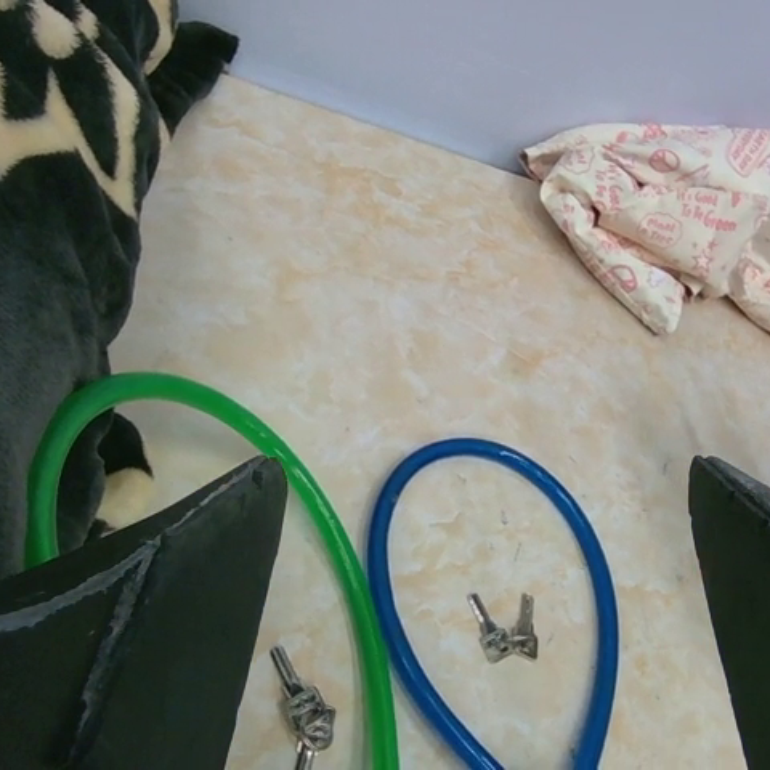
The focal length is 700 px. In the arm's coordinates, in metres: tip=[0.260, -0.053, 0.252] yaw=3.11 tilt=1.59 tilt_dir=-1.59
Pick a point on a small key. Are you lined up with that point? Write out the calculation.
Small key: pixel (523, 642)
Spot straight below the gripper: (231, 741)
Error right in the image ~ 0.157 m
Error up in the image ~ 0.074 m
Image right, in the arm's axes = (cos(yaw), sin(yaw)) = (cos(3.11), sin(3.11)) = (-1.000, 0.032)
Image up, in the arm's axes = (-sin(yaw), cos(yaw)) = (-0.032, -1.000)
Move = error right * image right + error up * image up = 0.157 * (-1.000, 0.032) + 0.074 * (-0.032, -1.000) = (-0.159, -0.069) m
Target = tip + move = (0.260, -0.053) + (-0.159, -0.069) = (0.101, -0.122) m
Length of the move = sqrt((-0.159)**2 + (-0.069)**2) = 0.173 m
Lined up (within 0.02 m)? 0.173 >= 0.02, so no
